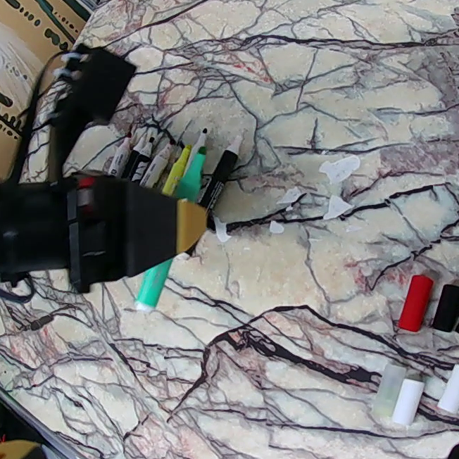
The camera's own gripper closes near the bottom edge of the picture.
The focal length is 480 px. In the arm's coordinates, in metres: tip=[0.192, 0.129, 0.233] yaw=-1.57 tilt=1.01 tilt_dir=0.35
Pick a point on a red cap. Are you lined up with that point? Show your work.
Red cap: pixel (415, 303)
Going straight down, the gripper lands at: (431, 415)
Offset right in the image ≈ -0.004 m
Offset up in the image ≈ 0.079 m
Image right, in the arm's axes = (cos(yaw), sin(yaw)) = (cos(-1.57), sin(-1.57)) = (0.001, -1.000)
Image up, in the arm's axes = (-sin(yaw), cos(yaw)) = (1.000, 0.001)
Move = offset right · image right + offset up · image up = -0.004 · (0.001, -1.000) + 0.079 · (1.000, 0.001) = (0.079, 0.004) m
Goal = tip + move = (0.192, 0.129) + (0.079, 0.004) = (0.271, 0.133) m
Distance to move = √(0.079² + 0.004²) = 0.079 m
Lined up (within 0.02 m)? 0.079 ≥ 0.02, so no
